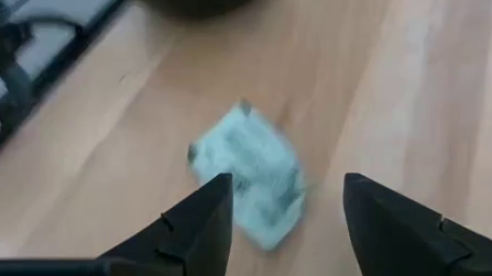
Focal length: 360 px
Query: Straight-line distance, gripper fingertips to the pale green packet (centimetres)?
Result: Roughly 2.9 cm.
